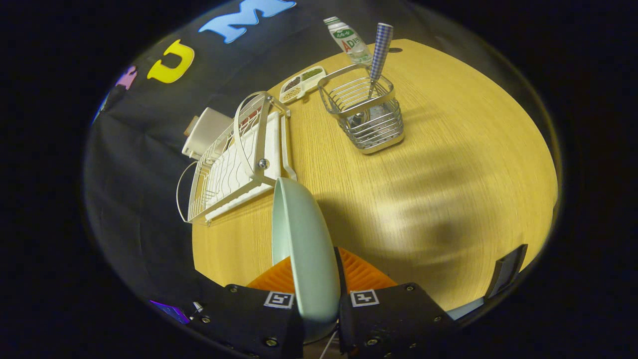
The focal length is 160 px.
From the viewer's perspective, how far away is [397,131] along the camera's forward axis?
0.179m

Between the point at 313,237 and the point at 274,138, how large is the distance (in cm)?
29.0

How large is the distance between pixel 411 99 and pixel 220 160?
22.31 inches

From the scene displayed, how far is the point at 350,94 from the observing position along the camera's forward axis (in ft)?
0.933

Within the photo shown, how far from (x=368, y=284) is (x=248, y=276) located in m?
0.305

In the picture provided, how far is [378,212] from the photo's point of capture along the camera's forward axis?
187mm

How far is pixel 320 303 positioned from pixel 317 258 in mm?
31

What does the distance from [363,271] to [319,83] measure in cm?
24.0

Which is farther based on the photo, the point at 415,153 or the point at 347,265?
the point at 415,153

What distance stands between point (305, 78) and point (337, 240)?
0.482m

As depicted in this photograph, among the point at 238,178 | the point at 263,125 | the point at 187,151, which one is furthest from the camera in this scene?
the point at 187,151

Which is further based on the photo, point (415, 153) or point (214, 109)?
point (214, 109)

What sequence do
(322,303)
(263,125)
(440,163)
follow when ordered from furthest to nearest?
1. (263,125)
2. (440,163)
3. (322,303)

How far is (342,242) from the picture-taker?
0.198 meters

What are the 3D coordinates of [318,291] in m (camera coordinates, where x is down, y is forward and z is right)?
(0.063, 0.068, -0.002)

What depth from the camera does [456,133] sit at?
153 millimetres

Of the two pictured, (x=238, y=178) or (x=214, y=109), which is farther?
(x=214, y=109)

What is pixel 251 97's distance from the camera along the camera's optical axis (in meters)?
0.614

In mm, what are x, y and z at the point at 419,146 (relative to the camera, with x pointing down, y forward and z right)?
(-60, 182, 126)

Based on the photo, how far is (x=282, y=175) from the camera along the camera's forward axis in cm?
29.3

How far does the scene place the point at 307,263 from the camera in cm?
8.0

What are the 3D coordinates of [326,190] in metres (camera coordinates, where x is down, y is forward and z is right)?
(0.007, 0.239, 0.005)

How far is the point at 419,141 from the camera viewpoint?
0.183 meters
